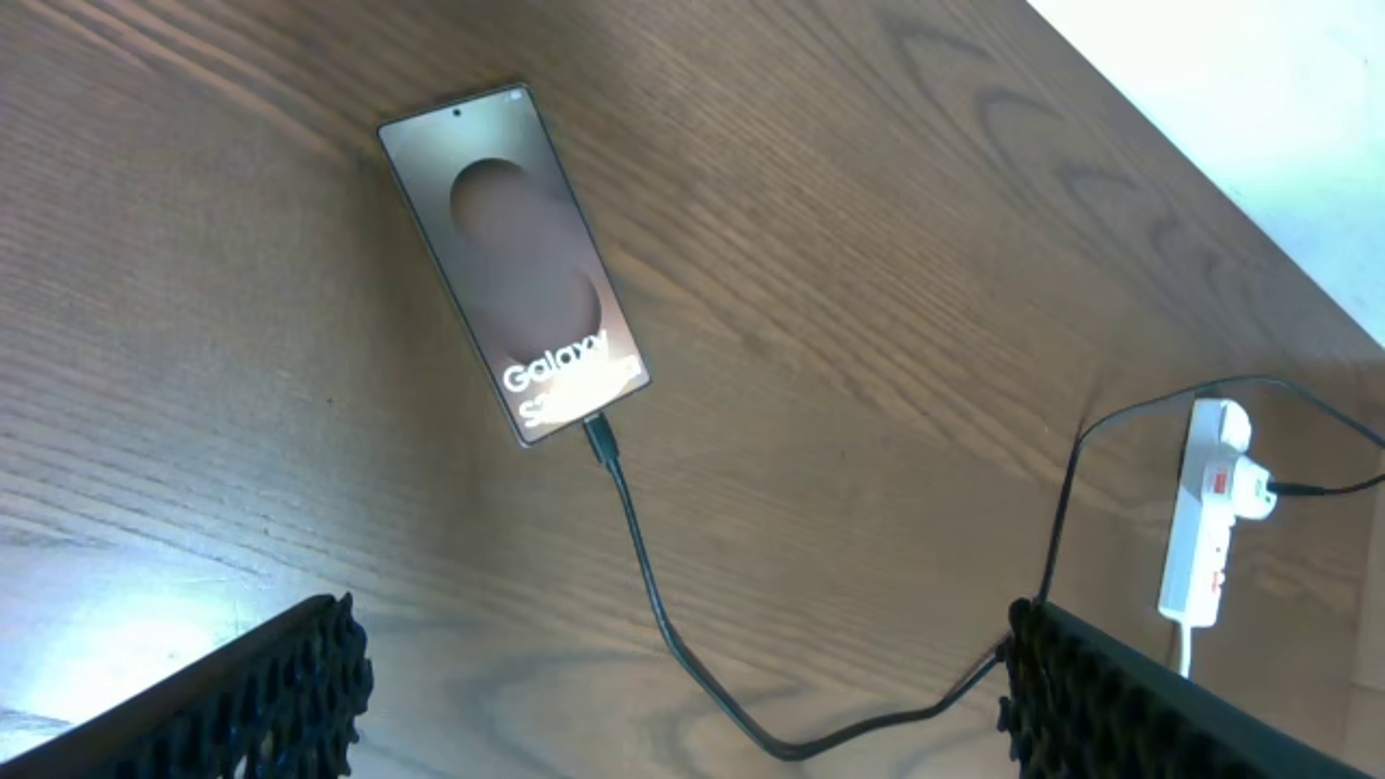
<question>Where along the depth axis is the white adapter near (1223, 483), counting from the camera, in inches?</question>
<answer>24.2 in</answer>
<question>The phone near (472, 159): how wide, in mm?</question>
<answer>76 mm</answer>
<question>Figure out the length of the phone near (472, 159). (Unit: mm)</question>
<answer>161 mm</answer>
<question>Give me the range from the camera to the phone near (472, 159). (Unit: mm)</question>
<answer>331 mm</answer>
